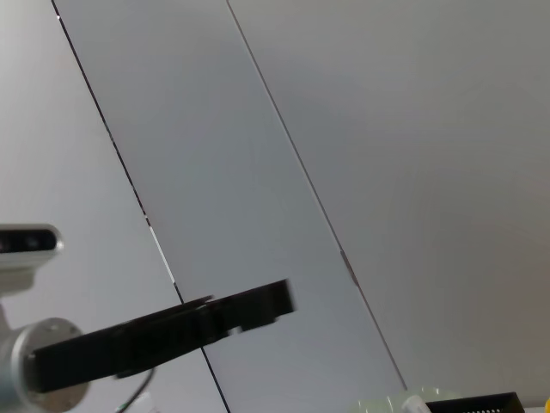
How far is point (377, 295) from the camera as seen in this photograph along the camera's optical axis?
63.9cm

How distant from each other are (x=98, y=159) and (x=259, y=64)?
0.426 metres

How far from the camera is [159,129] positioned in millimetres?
856

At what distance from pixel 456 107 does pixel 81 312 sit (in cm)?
66.3

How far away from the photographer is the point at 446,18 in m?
0.497

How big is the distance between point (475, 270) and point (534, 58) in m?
0.215

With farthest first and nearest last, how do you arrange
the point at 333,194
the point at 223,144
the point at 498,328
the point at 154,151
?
the point at 154,151 > the point at 223,144 > the point at 333,194 > the point at 498,328

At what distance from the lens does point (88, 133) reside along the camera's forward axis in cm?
95.3

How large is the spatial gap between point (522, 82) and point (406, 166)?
14.1 centimetres

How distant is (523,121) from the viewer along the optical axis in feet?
1.567

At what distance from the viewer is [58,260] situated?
2.824ft

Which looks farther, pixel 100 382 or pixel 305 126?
pixel 100 382

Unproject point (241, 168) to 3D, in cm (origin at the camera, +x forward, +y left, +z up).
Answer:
(74.5, 5.6, 5.7)

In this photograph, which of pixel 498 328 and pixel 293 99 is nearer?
pixel 498 328

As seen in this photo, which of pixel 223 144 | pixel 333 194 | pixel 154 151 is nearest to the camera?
pixel 333 194

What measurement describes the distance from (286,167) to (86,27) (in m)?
0.497

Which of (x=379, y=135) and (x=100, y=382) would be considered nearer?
(x=379, y=135)

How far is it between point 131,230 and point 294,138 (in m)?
0.423

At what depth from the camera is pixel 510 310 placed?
53.2 cm

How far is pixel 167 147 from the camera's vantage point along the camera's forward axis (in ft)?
2.812

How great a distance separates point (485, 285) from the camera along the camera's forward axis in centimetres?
54.2

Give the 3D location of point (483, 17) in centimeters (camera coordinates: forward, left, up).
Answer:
(47.6, -18.4, 17.2)

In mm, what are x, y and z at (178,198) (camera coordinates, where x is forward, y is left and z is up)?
(876, 172, 16)
